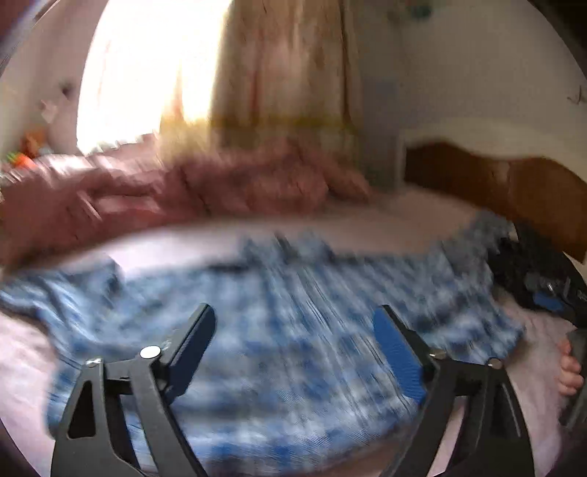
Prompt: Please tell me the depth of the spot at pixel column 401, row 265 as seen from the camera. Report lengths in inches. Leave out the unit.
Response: 17.2

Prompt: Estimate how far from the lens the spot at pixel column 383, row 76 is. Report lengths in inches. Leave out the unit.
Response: 44.5

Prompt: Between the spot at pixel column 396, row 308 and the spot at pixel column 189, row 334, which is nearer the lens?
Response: spot at pixel column 189, row 334

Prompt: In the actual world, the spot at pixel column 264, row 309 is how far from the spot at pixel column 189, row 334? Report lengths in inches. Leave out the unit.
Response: 9.2

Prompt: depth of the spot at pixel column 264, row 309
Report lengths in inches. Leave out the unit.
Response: 12.2

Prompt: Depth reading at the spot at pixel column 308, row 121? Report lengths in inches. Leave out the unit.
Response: 41.7

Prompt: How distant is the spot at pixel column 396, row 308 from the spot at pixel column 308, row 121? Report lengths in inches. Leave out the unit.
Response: 41.8

